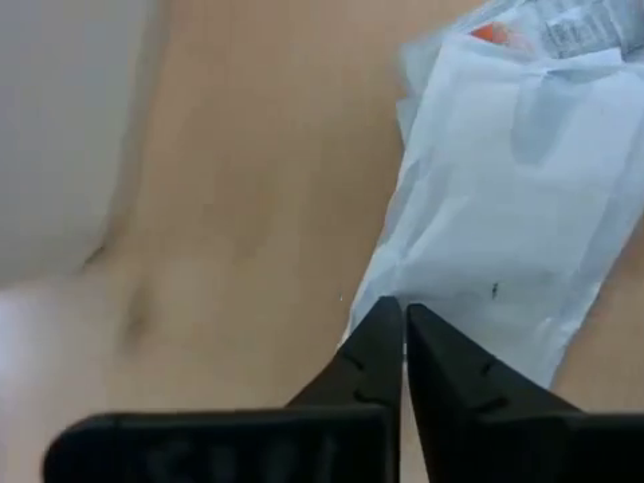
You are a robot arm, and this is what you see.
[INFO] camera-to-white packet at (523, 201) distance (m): 0.097
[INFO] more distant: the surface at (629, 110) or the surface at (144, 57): surface at (144, 57)
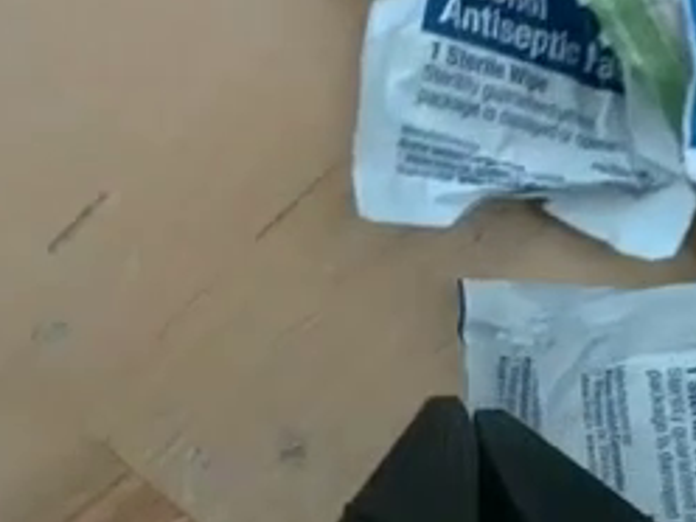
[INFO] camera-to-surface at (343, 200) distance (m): 0.120
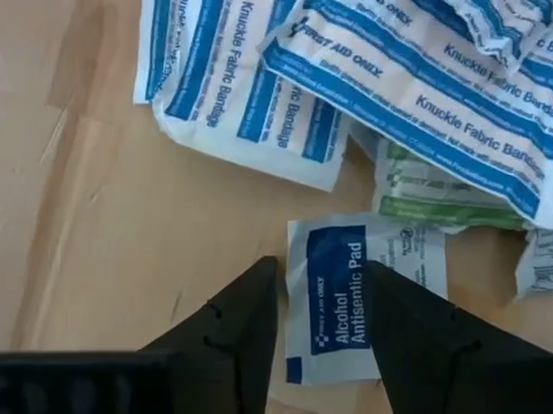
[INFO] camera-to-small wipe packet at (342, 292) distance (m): 0.109
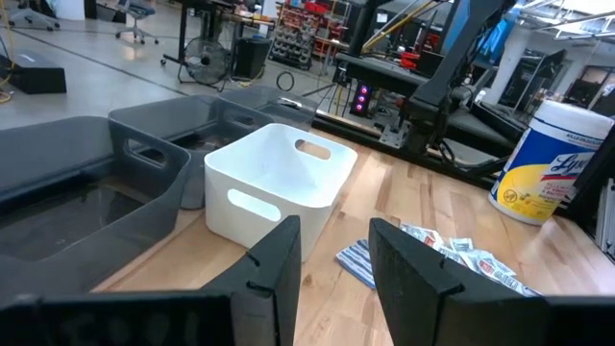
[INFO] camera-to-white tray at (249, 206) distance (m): 0.353
